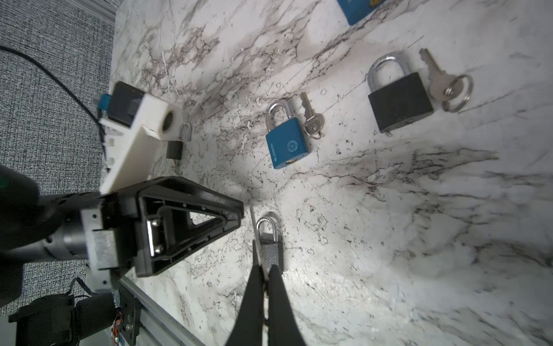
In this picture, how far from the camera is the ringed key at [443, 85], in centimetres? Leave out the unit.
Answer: 12.5
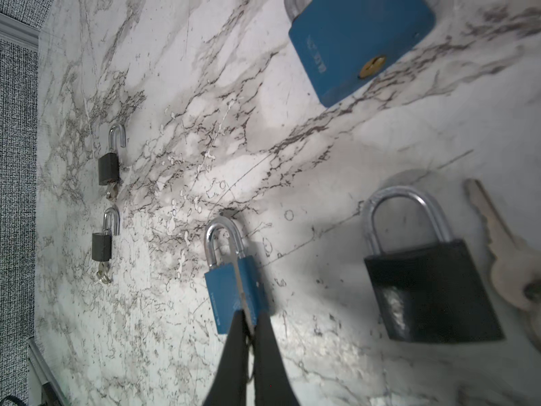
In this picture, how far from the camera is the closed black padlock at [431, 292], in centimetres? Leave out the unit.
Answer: 8.0
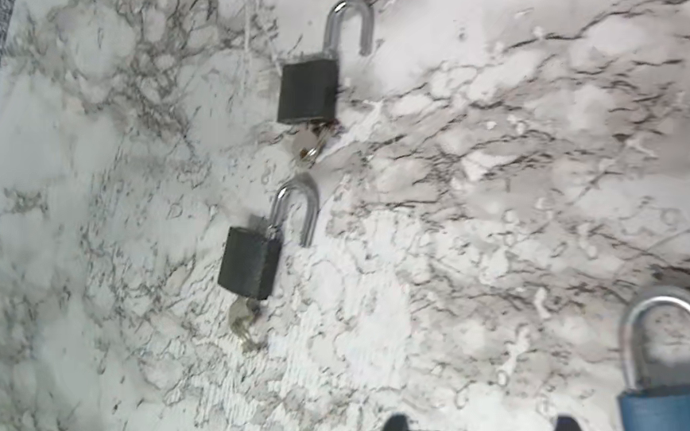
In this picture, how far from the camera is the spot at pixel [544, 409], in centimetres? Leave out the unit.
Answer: 18.3
